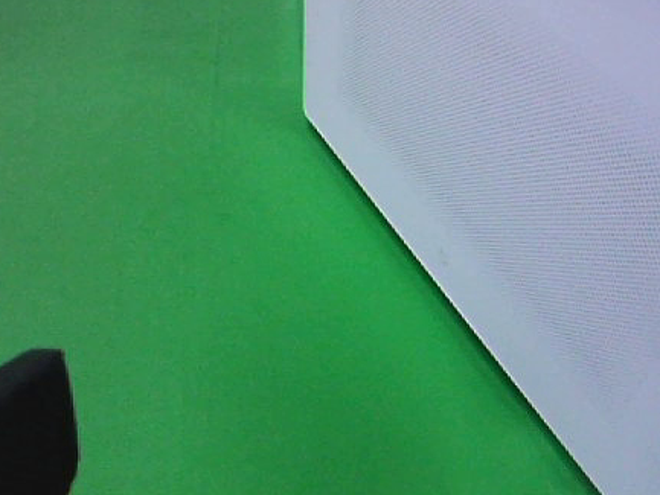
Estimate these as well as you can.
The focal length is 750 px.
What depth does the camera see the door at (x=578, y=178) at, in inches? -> 11.8 in.
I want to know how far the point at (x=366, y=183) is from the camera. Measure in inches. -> 19.4 in.
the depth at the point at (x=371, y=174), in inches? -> 18.9 in.
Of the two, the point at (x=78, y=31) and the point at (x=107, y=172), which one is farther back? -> The point at (x=78, y=31).
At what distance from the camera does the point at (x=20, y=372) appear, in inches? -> 4.3 in.
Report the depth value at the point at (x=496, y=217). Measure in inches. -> 14.4 in.
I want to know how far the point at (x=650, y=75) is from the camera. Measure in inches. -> 9.6 in.
